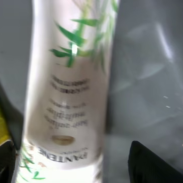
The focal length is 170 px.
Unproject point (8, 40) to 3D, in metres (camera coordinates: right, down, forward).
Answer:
(-0.058, -0.036, 0.108)

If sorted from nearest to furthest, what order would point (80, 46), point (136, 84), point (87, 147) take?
point (80, 46), point (87, 147), point (136, 84)

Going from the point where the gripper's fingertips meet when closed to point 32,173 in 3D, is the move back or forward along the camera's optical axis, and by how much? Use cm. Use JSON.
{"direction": "forward", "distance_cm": 2.0}

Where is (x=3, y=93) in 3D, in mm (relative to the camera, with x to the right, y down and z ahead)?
(-68, 1, 120)

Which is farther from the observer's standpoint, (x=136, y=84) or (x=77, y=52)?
(x=136, y=84)

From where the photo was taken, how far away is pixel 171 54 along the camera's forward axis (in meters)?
0.119

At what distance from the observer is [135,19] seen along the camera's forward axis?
11.1 centimetres

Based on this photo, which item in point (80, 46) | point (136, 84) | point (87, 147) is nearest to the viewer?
point (80, 46)

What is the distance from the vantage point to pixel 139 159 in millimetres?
86

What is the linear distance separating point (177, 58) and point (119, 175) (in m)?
0.108

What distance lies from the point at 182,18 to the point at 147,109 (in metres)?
0.064

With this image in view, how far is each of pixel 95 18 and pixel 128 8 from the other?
4.9 centimetres

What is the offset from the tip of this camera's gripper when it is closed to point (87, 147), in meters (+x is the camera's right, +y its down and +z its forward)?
(0.012, 0.000, 0.007)

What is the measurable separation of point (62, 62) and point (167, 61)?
0.264 ft

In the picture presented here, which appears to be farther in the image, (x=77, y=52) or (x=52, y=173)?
(x=52, y=173)

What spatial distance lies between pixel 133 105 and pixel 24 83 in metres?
0.085

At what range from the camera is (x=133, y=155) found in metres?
0.094

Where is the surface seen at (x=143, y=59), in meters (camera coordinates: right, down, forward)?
(0.035, -0.022, 0.120)

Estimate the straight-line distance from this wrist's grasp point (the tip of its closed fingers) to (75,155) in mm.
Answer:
9

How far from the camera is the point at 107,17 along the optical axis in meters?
0.082

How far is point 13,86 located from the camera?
11.9cm

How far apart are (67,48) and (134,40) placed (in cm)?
6.1

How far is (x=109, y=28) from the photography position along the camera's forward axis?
0.088 metres

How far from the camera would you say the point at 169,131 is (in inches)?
5.54

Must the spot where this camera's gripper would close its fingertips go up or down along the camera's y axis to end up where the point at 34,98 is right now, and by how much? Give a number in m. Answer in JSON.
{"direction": "up", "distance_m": 0.030}

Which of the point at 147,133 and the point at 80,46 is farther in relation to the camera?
the point at 147,133

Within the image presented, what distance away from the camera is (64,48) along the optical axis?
71 mm
